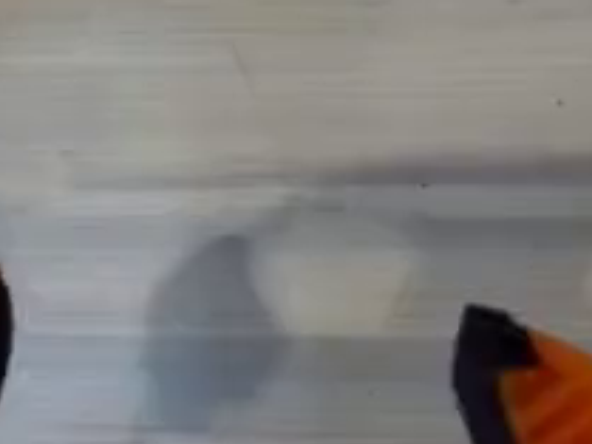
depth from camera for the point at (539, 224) 0.389 metres from the camera.
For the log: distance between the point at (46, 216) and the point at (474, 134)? Straight line: 0.162 metres.
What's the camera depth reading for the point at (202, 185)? Somewhere near 0.388 metres.
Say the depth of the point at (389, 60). The camera is 0.388 metres from the point at (389, 60).
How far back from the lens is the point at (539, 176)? Maybe 0.389 metres.
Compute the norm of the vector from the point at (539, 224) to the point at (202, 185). Around 0.125 metres.
